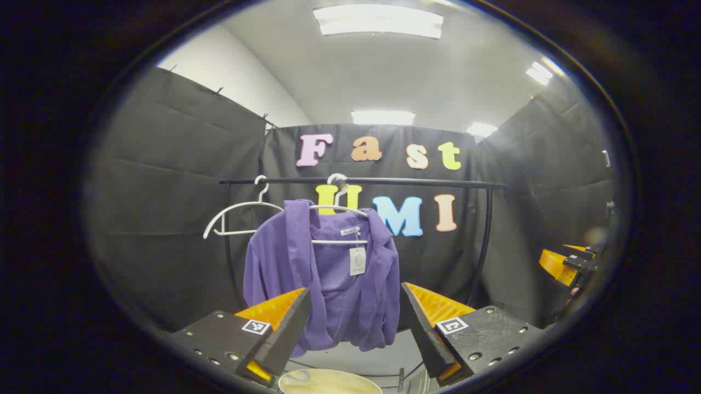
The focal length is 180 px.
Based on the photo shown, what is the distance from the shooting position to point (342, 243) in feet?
1.613

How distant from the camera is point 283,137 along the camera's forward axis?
4.698 ft

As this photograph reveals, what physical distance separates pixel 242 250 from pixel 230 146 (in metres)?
0.891

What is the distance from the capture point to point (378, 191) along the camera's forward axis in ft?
4.185

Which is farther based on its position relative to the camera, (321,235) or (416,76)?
(416,76)

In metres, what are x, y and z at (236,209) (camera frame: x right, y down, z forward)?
(-0.830, 0.084, 1.072)

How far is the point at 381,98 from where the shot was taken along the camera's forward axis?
2.530 m

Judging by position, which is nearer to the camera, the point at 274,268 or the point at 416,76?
the point at 274,268

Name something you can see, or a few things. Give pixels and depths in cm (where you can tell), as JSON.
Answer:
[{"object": "pale hamper", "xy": [329, 381]}, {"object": "white hanger", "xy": [337, 207]}, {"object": "purple garment", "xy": [322, 273], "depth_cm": 48.1}, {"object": "white tag", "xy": [356, 261], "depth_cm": 49.6}, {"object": "black rail", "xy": [362, 180], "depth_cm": 46.6}]

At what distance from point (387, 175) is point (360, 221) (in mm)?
885

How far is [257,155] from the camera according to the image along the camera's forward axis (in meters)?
1.343

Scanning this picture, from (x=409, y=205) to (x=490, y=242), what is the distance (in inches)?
28.05

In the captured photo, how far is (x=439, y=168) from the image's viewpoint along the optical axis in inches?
50.59

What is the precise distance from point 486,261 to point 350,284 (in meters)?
1.066

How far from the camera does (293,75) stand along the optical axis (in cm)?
191.1

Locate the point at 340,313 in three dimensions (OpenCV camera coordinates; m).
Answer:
(-0.034, 0.446, 0.478)

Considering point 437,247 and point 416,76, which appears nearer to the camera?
point 437,247

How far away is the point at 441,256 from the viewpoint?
1.108 meters
